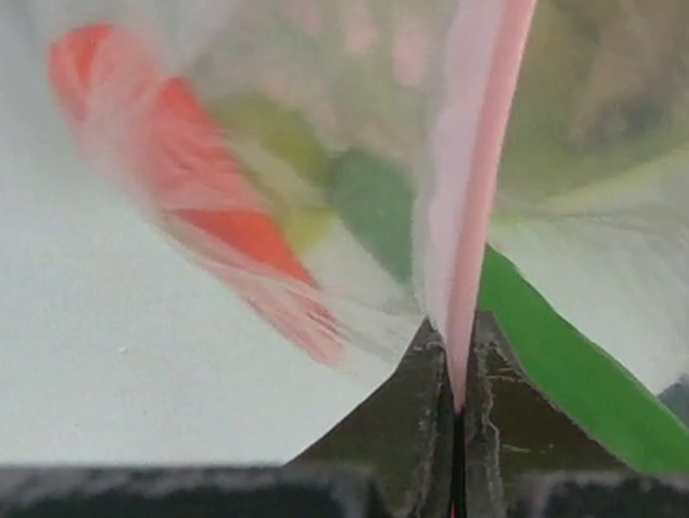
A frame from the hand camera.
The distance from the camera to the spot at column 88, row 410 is 0.38 m.
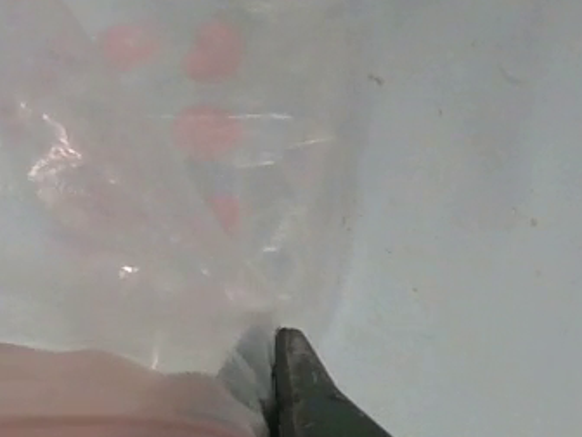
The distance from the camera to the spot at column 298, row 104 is 0.31 m.
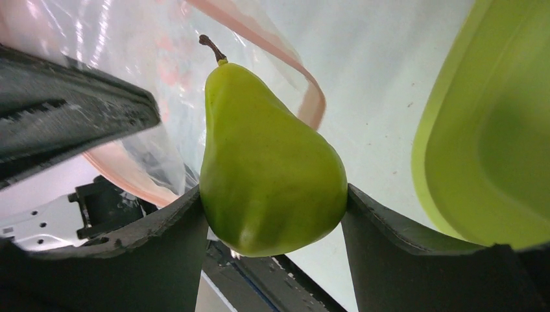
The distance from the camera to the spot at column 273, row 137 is 0.11 m.
